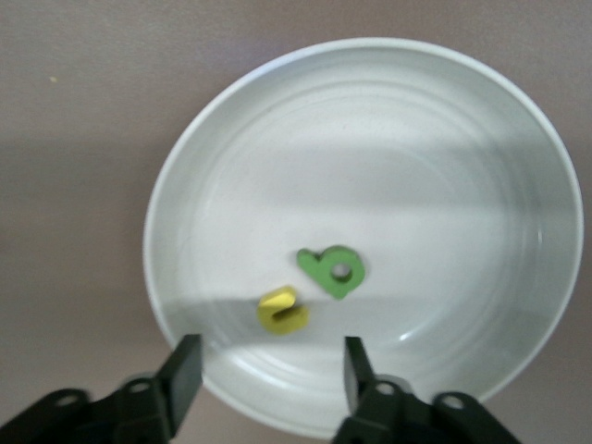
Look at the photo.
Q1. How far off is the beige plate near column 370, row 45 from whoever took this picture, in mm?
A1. 133 millimeters

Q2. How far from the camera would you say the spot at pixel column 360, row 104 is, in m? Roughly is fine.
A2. 0.16 meters

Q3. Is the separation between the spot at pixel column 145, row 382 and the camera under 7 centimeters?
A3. no

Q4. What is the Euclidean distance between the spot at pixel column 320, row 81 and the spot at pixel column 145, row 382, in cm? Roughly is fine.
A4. 13 centimeters

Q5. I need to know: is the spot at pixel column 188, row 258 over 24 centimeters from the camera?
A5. no

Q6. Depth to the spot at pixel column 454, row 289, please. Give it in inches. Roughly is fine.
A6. 7 inches

